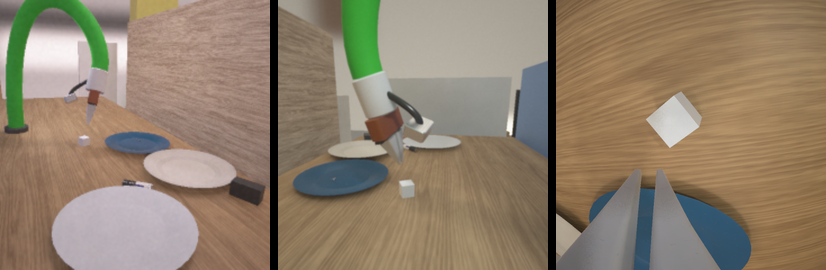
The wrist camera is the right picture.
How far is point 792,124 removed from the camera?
14.0 cm

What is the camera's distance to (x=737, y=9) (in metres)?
0.11

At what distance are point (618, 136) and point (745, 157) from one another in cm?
12.5

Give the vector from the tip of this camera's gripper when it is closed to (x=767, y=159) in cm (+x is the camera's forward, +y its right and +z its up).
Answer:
(6.4, 9.3, -0.3)

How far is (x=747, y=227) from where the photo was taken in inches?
7.28

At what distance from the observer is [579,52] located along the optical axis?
0.14 m

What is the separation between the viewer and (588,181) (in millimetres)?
196

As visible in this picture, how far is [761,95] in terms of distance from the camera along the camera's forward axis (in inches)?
5.35

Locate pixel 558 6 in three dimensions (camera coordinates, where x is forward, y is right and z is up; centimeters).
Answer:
(12.2, -14.4, 14.9)

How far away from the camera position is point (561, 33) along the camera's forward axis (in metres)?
0.13

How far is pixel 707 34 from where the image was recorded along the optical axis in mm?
125

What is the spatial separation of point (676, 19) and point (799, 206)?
22.6 centimetres

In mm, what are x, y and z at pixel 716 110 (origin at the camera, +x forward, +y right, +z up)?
(145, 21, 21)

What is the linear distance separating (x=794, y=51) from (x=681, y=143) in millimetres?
129

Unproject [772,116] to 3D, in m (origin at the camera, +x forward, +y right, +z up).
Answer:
(0.140, 0.070, 0.015)

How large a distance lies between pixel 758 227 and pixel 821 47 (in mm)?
200

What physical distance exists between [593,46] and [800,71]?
0.622ft

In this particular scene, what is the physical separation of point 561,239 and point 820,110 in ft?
1.71

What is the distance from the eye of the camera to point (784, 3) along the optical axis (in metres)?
0.10
